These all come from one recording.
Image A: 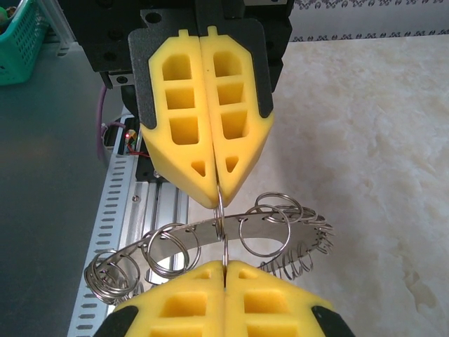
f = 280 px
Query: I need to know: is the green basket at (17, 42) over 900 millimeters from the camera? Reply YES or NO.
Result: NO
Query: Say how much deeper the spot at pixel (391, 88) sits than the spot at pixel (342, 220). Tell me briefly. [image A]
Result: Depth difference is 141 millimeters.
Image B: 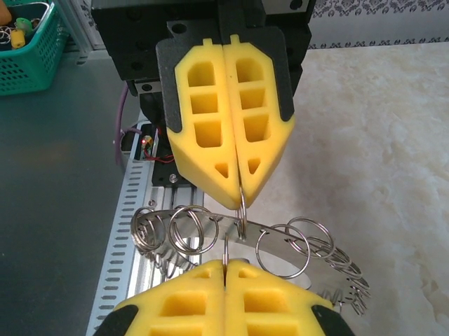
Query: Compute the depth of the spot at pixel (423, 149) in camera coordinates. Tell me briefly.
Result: 435 millimeters from the camera.
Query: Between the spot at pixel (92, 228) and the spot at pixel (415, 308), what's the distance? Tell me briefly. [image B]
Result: 418 millimeters or so.
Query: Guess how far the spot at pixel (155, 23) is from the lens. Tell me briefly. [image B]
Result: Around 119 millimeters.
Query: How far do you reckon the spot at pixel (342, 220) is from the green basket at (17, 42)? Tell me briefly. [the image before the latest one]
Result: About 643 millimeters apart.
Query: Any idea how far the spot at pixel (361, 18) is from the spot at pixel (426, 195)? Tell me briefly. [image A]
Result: Approximately 465 millimeters.
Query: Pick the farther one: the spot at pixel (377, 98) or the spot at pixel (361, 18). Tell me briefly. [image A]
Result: The farther one is the spot at pixel (361, 18).
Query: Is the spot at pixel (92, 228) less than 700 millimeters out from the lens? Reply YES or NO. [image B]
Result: YES
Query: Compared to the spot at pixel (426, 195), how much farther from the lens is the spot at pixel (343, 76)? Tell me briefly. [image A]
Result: The spot at pixel (343, 76) is farther by 149 millimeters.
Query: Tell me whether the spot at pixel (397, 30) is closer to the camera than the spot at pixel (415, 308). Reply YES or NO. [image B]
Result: NO
